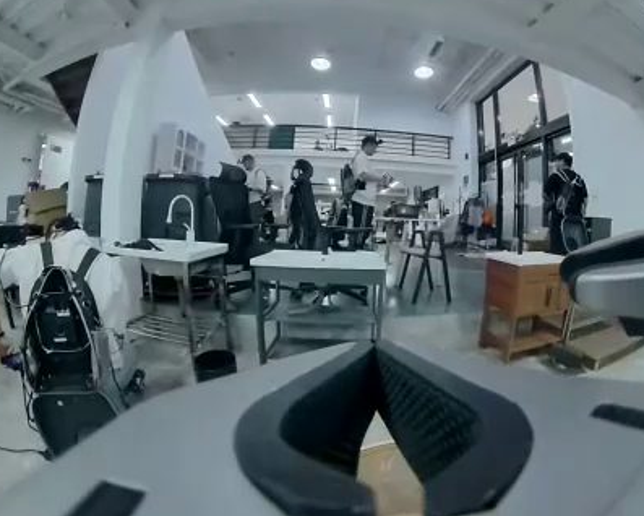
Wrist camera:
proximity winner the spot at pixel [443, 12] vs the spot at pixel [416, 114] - The spot at pixel [443, 12]
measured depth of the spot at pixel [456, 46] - 3.5 m
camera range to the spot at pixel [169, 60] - 2.5 m
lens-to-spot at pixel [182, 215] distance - 1.7 m
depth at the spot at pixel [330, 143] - 5.9 m
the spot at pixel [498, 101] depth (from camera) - 4.1 m
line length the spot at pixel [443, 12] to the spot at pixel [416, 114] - 5.0 m
